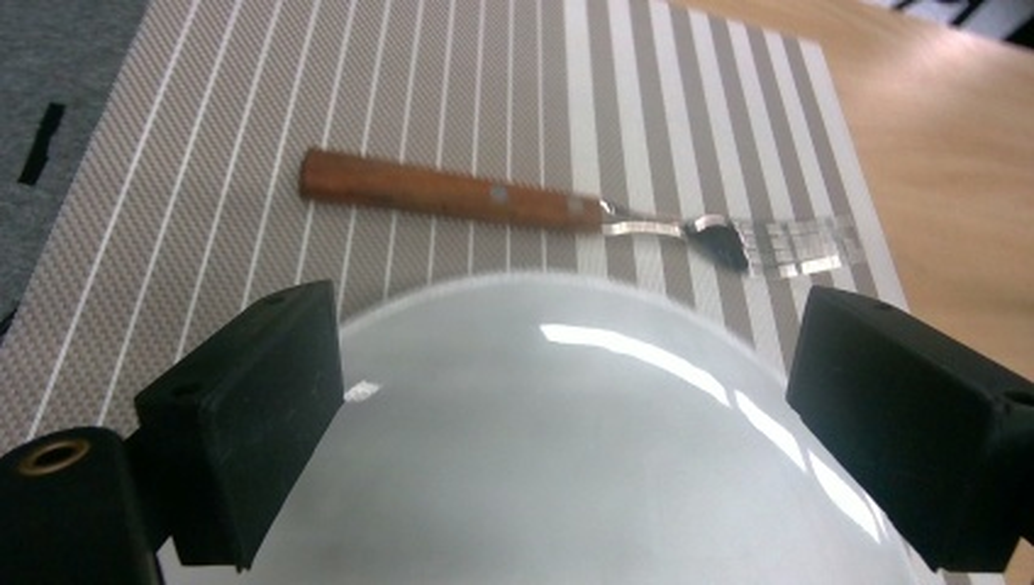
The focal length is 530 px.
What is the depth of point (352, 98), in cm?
18.8
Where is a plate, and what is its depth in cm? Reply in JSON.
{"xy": [574, 449], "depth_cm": 15.4}
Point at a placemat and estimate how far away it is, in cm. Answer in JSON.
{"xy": [184, 157], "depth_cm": 16.2}
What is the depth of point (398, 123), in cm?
18.8
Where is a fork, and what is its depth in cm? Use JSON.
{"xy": [549, 210], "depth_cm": 18.4}
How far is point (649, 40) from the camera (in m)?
0.25
